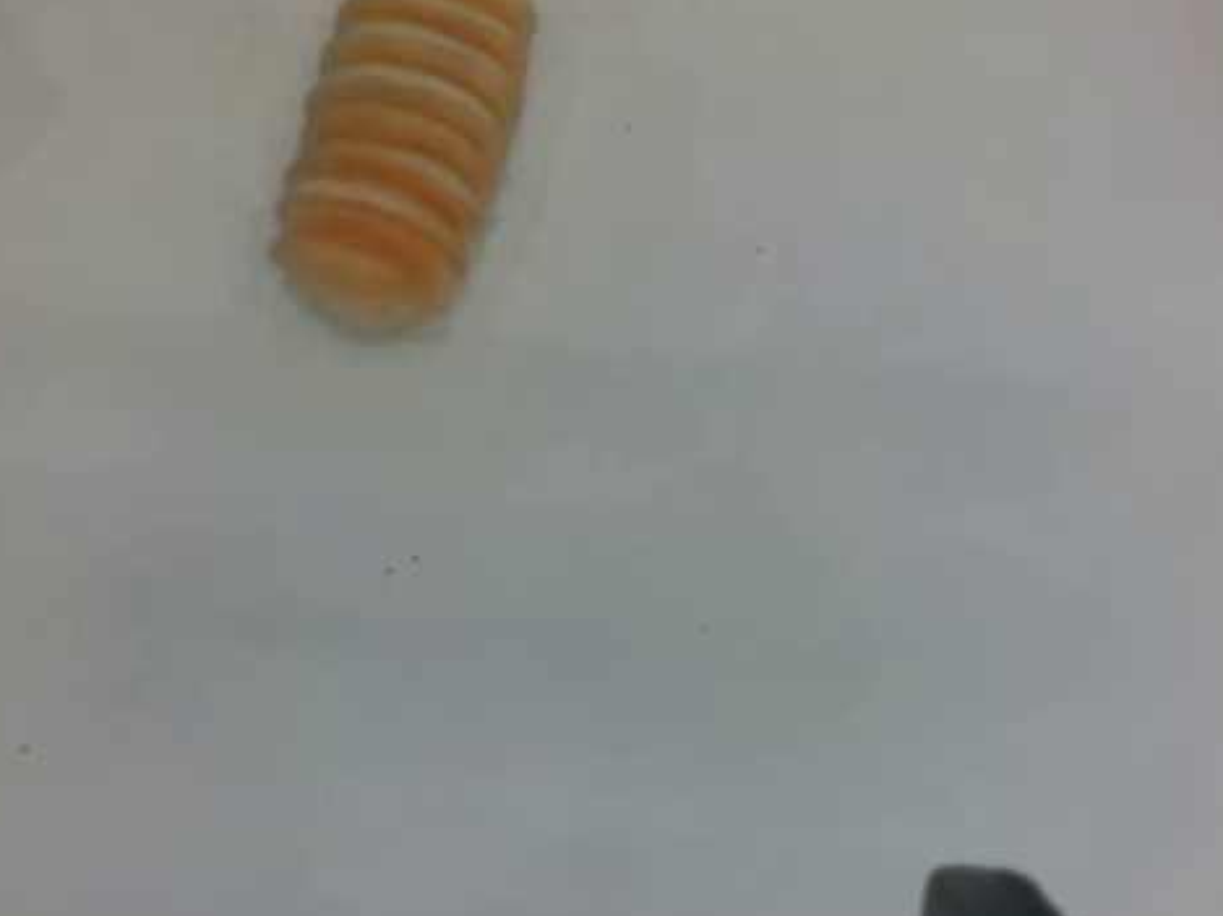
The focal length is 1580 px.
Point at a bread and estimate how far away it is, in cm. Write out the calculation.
Location: (402, 137)
Edge pixels: (306, 105), (504, 162)
Size in the image = √((504 − 306)² + (162 − 105)²) = 206 px
Actual size ≈ 6.4 cm
Distance = focal length × actual size / size in the image = 1580 × 6.4 / 206 = 49.1 cm
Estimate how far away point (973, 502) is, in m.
0.480
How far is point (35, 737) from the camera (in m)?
0.444
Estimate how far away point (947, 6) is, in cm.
56.5
